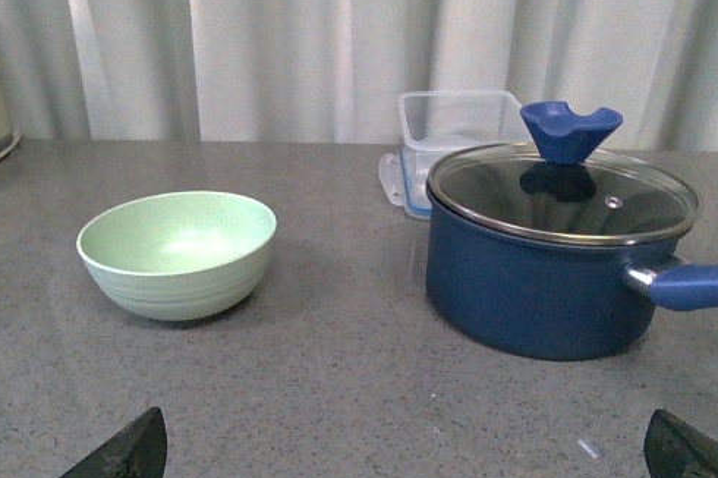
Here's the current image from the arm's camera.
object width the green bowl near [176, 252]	5in.
